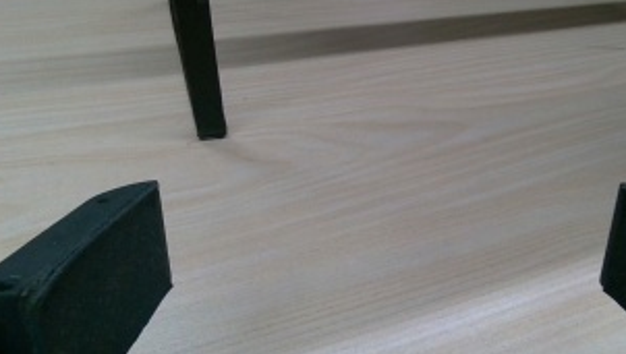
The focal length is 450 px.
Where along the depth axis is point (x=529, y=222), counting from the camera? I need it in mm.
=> Around 179 millimetres
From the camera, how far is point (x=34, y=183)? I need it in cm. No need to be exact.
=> Around 20 centimetres
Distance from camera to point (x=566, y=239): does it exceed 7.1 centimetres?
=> Yes
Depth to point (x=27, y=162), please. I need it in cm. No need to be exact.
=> Around 21 centimetres
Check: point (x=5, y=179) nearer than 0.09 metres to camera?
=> No
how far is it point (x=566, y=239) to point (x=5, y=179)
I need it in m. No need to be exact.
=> Around 0.23 metres
